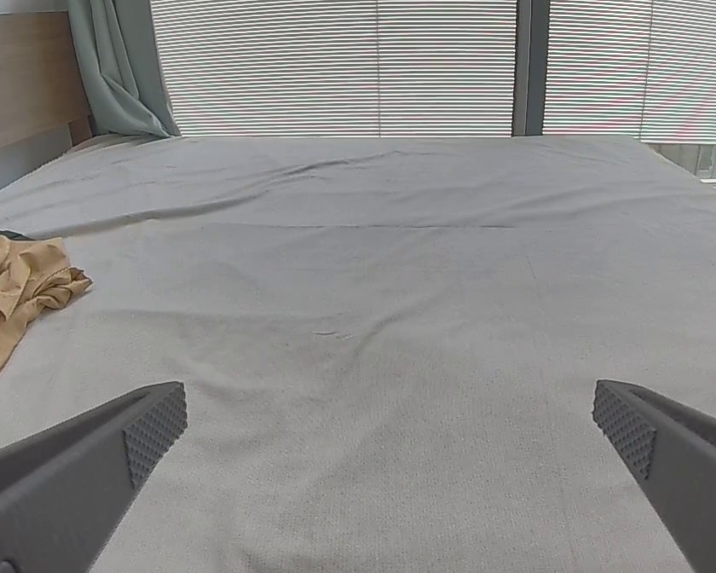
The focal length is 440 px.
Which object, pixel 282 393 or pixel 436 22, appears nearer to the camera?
pixel 282 393

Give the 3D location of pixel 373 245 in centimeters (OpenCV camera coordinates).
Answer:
(2.6, -6.7, 74.8)

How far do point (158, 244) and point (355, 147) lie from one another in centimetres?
70.2

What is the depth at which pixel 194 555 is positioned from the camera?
1.097 feet

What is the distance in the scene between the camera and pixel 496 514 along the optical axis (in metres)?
0.35

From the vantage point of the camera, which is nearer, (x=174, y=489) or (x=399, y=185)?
(x=174, y=489)

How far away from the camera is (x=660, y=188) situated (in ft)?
2.94

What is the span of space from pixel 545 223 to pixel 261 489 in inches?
25.75

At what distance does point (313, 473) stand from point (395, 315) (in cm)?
24.3

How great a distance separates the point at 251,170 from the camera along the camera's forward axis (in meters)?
1.10

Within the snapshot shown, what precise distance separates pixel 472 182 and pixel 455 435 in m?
0.70

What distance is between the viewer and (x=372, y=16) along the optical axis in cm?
129.1

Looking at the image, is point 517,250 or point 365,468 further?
point 517,250

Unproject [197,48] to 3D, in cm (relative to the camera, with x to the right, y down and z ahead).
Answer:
(-59.0, -81.0, 135.9)

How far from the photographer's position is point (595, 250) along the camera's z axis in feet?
2.25

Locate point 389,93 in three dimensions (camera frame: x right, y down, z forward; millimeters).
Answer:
(105, -666, 1431)

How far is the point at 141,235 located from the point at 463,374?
0.64 metres

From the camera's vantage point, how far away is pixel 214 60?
1383mm

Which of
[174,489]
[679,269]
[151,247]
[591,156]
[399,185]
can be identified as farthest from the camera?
[591,156]

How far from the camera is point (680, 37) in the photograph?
1121 millimetres

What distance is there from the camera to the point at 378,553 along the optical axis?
1.089 feet

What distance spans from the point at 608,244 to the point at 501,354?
35.7 centimetres

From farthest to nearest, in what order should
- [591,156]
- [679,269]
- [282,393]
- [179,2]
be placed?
[179,2] → [591,156] → [679,269] → [282,393]
